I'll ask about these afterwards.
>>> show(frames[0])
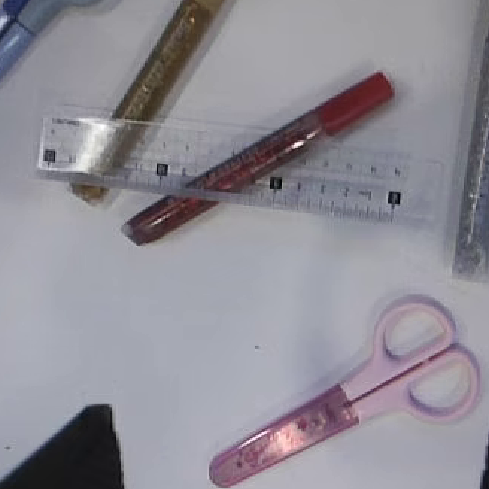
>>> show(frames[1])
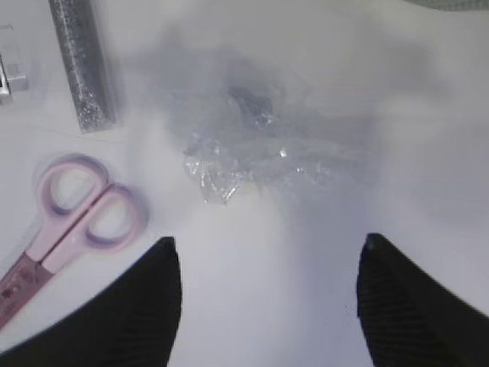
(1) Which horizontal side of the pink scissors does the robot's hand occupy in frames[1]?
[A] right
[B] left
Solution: A
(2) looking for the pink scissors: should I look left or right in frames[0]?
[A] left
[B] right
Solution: B
